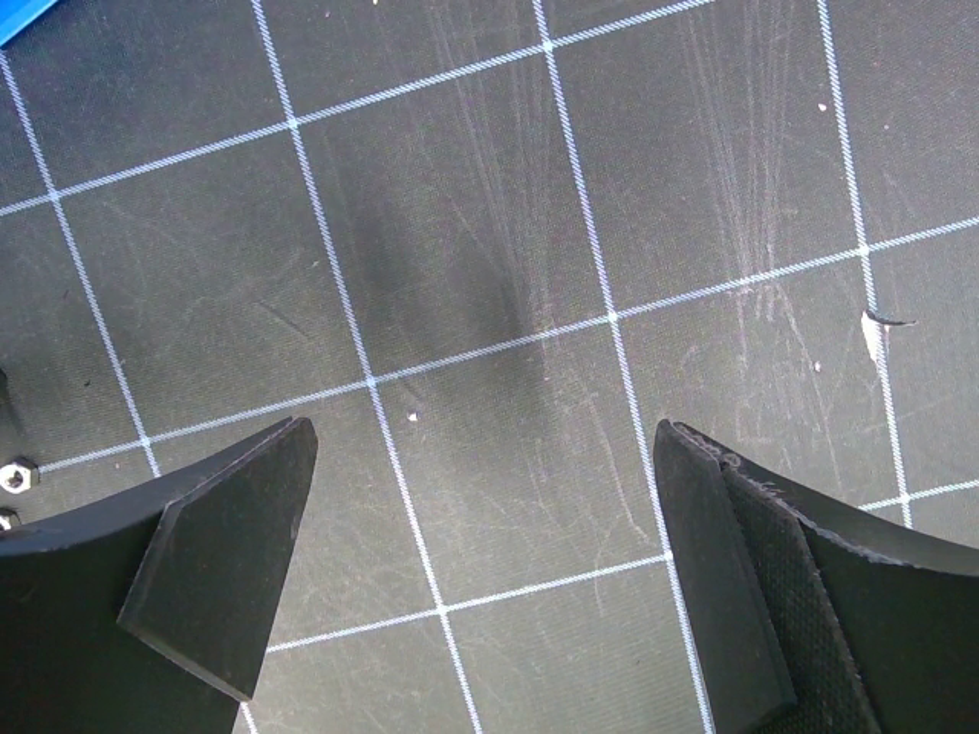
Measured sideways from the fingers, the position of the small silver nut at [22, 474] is 20.4 centimetres left.
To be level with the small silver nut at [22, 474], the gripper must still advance 4.8 centimetres.
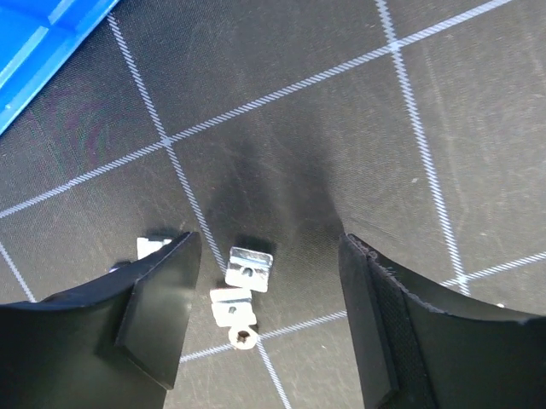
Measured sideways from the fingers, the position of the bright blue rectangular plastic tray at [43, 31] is 8.4 centimetres left.
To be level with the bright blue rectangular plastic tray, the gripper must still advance 4.6 centimetres.
